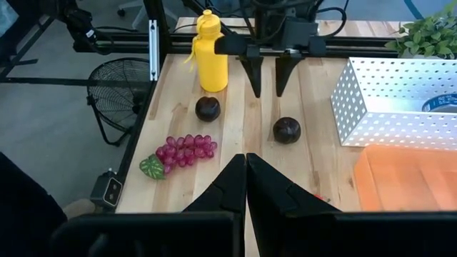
(1) open gripper how much for the fruit?
Solution: Roughly 5.4 cm
(2) Work out how far the fruit is from the camera's viewpoint.
Solution: Roughly 46.7 cm
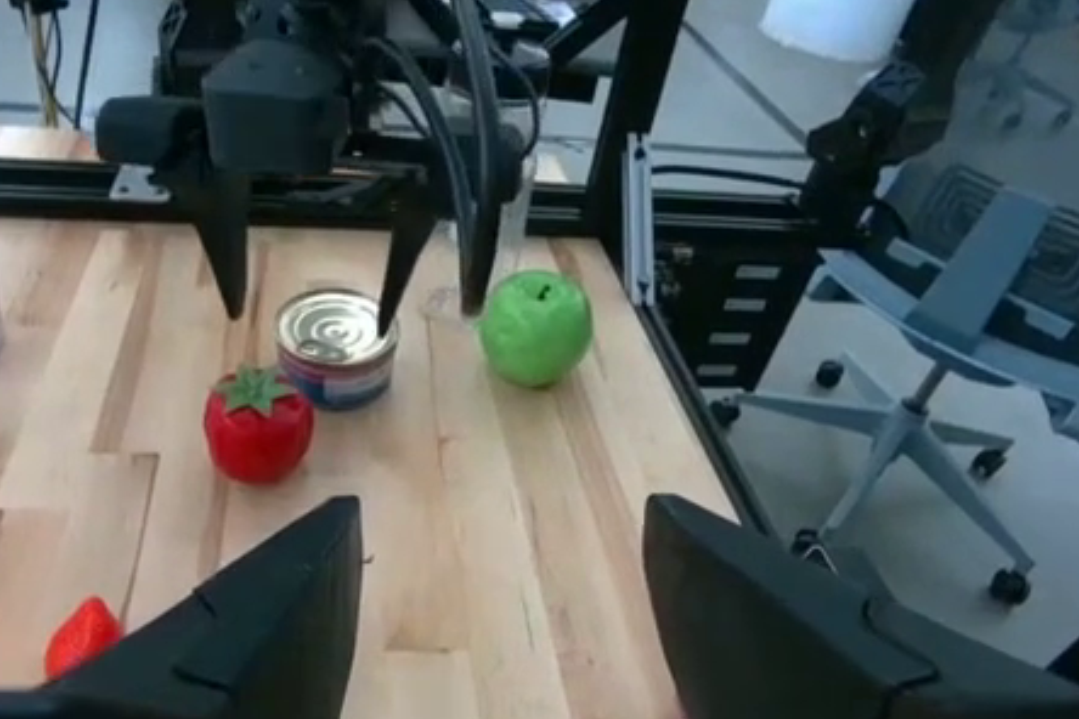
(3) open gripper how much for the open can?
Solution: Roughly 7.7 cm
(4) Work out how far the open can is from the camera's viewpoint.
Solution: Roughly 52.1 cm
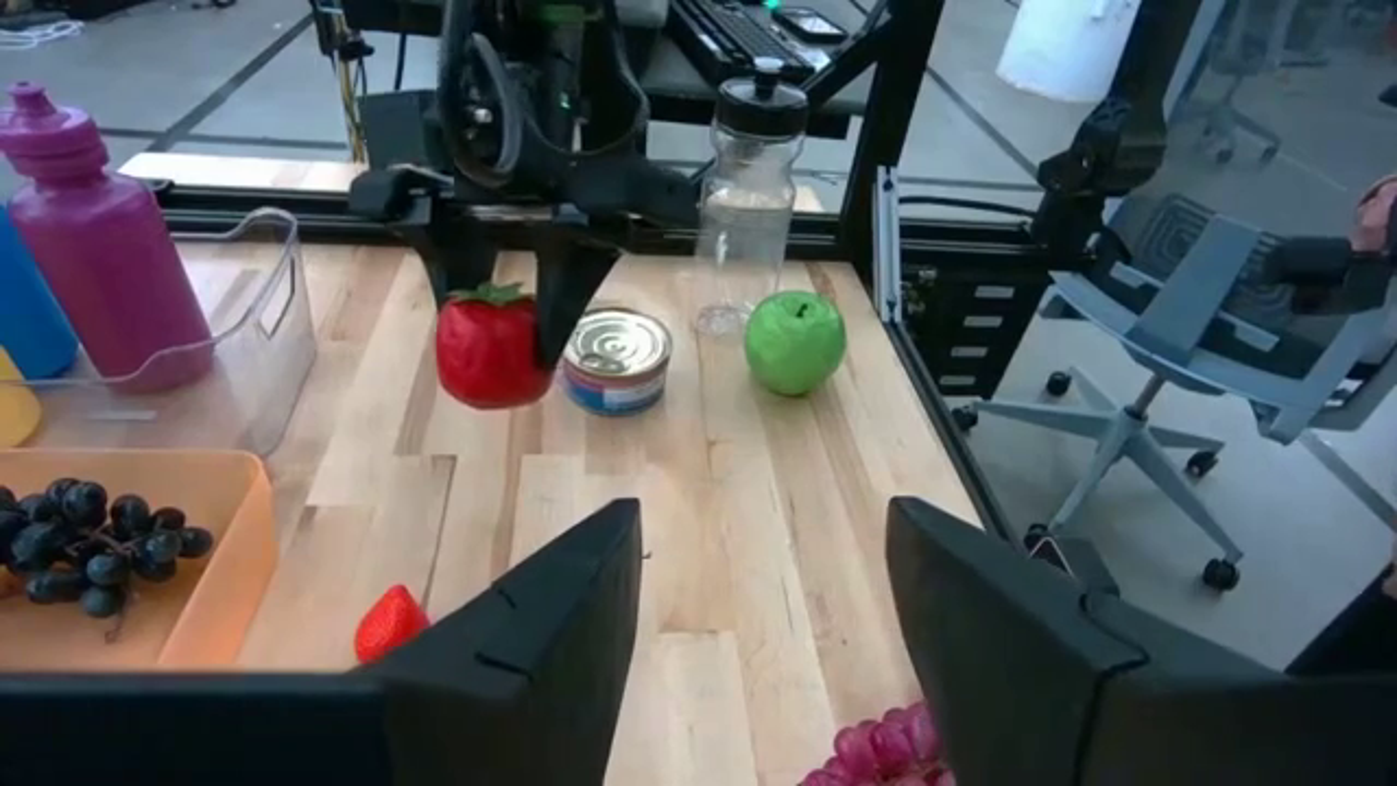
(5) open gripper how much for the tomato?
Solution: Roughly 4.9 cm
(6) Work out how far the tomato is from the camera's viewpoint.
Solution: Roughly 34.5 cm
